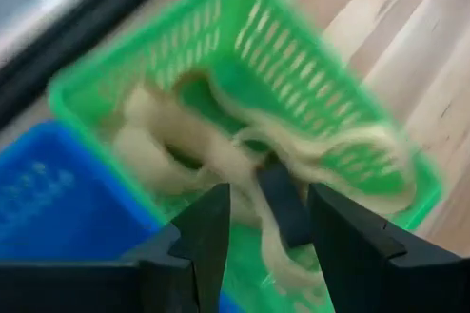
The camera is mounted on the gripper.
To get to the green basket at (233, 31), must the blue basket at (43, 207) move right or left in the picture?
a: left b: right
b
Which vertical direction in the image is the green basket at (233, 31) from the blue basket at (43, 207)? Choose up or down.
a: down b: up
b
